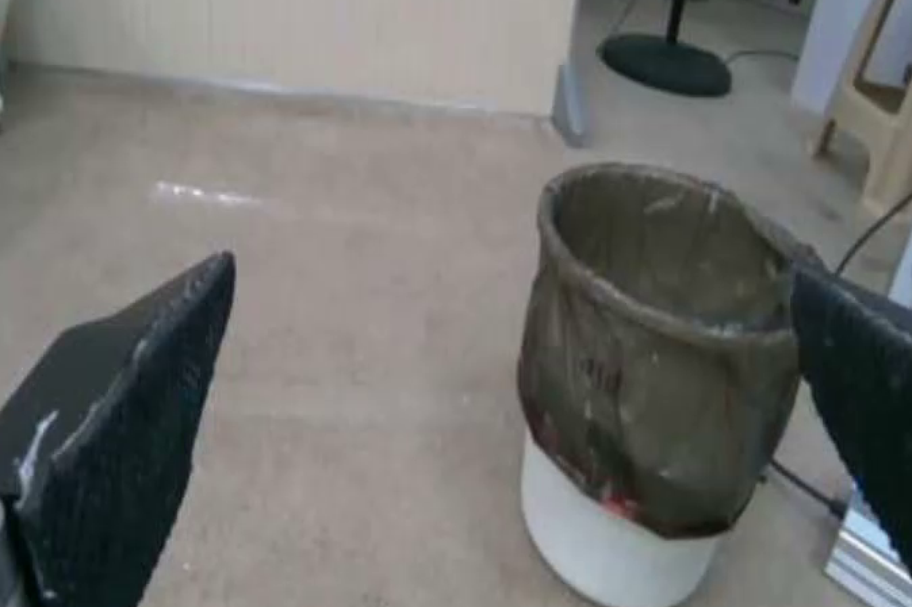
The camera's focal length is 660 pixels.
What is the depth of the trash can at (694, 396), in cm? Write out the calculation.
True size ≈ 22.6 cm
Edge pixels: (517, 373), (792, 410)
Apparent size = √((792 - 517)² + (410 - 373)²) = 277 px
Depth = focal length · true size / apparent size = 660 · 22.6 / 277 = 53.8 cm
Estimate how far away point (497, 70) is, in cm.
156.2
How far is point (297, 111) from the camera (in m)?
1.440
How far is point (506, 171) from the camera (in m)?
1.360
